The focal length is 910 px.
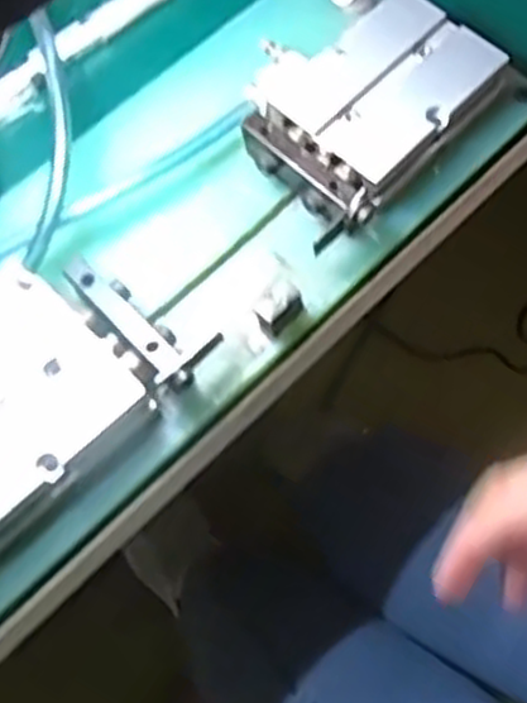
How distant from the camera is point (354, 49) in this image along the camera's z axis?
1.104 feet

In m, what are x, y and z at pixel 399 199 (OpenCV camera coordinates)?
(0.050, -0.056, 0.329)

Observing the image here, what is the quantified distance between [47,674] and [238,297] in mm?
793

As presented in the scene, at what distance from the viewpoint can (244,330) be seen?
321 mm

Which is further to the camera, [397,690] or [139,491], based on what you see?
[397,690]

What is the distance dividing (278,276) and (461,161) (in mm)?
82

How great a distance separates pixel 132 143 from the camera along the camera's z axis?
345 millimetres

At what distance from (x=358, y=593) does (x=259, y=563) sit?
6.2 centimetres

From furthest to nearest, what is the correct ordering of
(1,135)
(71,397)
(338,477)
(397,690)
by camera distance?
(338,477) > (397,690) > (1,135) > (71,397)

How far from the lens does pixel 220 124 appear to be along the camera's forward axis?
33.9cm

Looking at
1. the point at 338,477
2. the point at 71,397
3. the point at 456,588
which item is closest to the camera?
the point at 71,397

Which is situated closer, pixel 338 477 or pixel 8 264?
pixel 8 264

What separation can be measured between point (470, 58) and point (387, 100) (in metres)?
0.036

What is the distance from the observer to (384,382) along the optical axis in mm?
1050

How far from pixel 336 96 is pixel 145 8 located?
10.9 centimetres

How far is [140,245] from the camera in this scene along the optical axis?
0.335m

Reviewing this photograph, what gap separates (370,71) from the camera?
33.1 centimetres

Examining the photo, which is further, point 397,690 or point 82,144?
point 397,690

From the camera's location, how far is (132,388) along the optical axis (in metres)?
0.297

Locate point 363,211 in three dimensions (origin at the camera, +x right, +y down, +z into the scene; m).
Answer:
(0.035, -0.049, 0.311)

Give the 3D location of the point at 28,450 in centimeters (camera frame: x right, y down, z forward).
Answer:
(-7.1, 3.0, 29.4)

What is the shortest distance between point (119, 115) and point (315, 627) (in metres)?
0.311

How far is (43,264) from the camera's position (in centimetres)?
32.2
